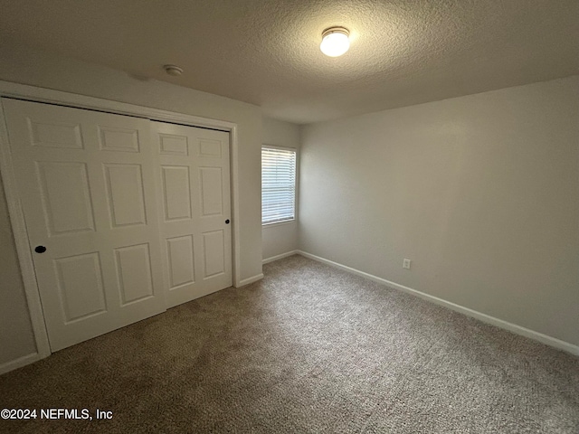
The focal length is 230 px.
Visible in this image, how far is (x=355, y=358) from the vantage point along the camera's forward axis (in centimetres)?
188

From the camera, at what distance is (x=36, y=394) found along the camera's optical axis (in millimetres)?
1510

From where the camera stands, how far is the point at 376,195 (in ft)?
10.2

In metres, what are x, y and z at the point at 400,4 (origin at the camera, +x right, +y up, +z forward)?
(0.55, 1.06, 1.14)

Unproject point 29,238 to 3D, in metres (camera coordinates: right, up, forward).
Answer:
(-1.93, -0.16, 1.69)

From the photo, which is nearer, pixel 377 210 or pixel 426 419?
pixel 426 419

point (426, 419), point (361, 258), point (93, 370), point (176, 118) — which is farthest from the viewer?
point (361, 258)

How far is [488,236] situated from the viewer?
7.56 feet

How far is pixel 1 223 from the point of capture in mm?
1587

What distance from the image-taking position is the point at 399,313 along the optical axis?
2506mm

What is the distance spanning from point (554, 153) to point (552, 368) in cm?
174

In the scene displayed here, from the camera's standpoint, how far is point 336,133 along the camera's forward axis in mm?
3475

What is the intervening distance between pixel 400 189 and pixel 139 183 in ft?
9.53

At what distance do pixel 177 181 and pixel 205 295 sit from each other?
1.41m

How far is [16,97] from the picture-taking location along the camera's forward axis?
157 cm

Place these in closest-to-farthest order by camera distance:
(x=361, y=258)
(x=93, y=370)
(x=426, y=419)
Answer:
(x=426, y=419)
(x=93, y=370)
(x=361, y=258)

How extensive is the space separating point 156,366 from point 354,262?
270cm

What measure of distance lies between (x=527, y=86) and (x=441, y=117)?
660 mm

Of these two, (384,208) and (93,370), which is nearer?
(93,370)

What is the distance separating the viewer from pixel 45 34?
55.7 inches

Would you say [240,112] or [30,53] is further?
[240,112]

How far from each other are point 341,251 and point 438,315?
4.91 ft

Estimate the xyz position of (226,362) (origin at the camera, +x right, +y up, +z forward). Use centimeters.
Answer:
(-50, -115, 181)
